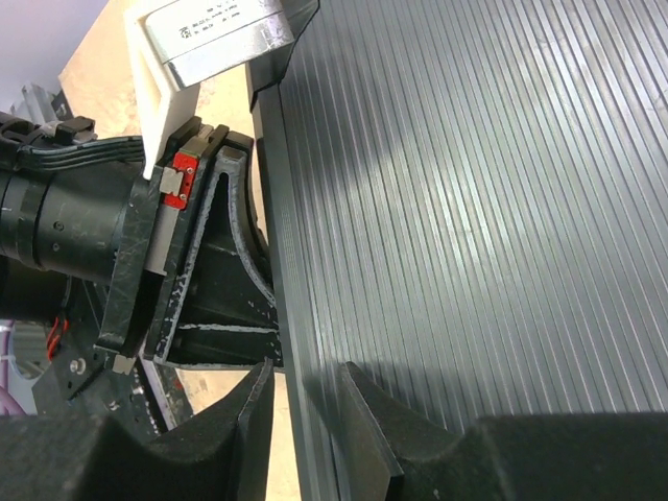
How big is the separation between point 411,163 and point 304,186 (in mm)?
42

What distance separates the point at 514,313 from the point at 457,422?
0.128 ft

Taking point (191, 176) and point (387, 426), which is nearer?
point (387, 426)

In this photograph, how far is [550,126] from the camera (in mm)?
153

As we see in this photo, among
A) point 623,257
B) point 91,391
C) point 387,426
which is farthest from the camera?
point 91,391

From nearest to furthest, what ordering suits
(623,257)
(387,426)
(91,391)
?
(387,426) < (623,257) < (91,391)

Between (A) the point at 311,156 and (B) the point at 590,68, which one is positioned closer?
(B) the point at 590,68

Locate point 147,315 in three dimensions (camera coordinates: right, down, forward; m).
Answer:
(-0.075, 0.026, 0.178)

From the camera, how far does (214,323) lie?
19.8 cm

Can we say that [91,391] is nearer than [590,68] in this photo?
No

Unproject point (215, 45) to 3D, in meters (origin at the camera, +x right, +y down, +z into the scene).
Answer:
(-0.036, -0.062, 0.135)

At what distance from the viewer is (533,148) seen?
0.505ft

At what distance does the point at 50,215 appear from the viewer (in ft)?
0.528

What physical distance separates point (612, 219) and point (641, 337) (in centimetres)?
3.5

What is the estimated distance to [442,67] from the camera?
178 millimetres

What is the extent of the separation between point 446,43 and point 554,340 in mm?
118

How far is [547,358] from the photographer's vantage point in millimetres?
137

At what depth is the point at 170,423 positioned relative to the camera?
1.073ft

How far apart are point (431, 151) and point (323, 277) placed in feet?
0.203

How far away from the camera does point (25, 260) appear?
0.170 m

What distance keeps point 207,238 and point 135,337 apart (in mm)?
49

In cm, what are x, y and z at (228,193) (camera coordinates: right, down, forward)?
(-4.0, -2.1, 16.9)

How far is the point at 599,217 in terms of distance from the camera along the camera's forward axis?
0.455 ft
